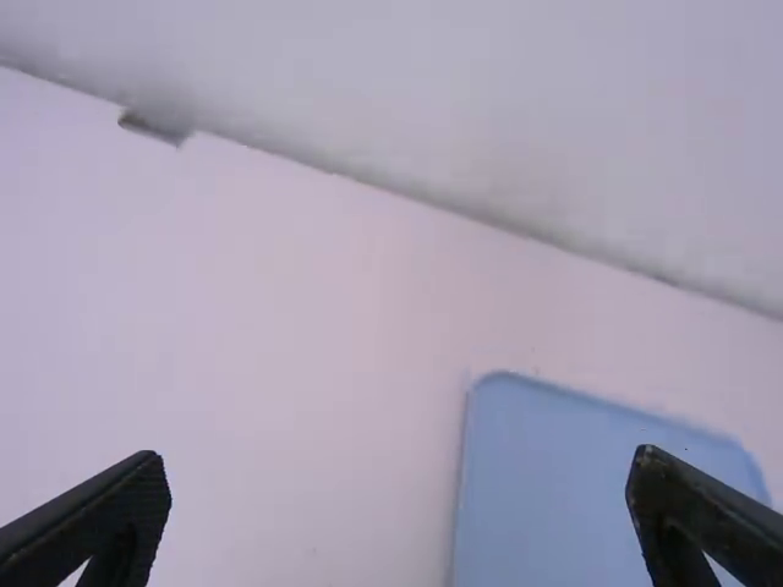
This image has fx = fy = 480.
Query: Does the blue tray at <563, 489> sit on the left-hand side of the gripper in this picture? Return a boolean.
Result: false
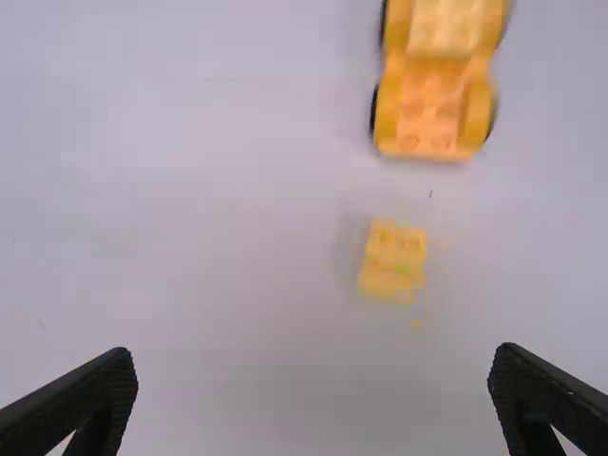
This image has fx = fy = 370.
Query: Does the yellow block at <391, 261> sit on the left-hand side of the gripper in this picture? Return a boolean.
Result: false
